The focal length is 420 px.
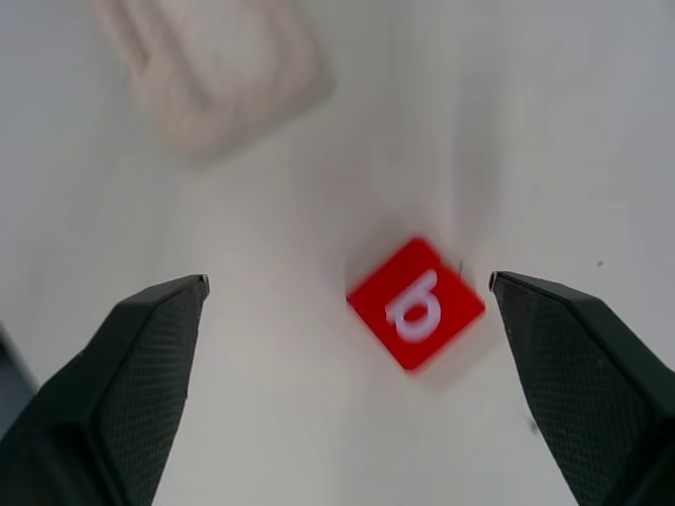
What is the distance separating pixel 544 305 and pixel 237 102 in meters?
0.134

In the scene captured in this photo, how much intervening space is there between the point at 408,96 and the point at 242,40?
0.070m

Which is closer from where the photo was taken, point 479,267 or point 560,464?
point 560,464

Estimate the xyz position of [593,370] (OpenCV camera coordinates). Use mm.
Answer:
(42, 19, 66)

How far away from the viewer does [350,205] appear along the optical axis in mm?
158

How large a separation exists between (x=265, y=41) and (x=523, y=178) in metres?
0.113

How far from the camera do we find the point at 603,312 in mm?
72

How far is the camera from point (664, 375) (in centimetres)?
6.0

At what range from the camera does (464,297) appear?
139mm

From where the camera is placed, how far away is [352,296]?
5.77 inches

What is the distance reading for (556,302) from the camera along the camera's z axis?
77 mm

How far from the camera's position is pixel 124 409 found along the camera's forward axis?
6.1 centimetres

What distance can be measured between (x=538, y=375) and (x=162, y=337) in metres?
0.073

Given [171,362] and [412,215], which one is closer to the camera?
[171,362]

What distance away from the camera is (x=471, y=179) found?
0.154 m

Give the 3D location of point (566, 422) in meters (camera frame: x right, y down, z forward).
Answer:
(0.041, 0.030, 0.072)

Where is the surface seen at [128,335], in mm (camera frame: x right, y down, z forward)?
(-33, 13, 67)

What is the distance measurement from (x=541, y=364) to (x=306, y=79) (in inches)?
5.20

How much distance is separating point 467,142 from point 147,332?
132mm

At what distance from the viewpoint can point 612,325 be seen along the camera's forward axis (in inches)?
2.71
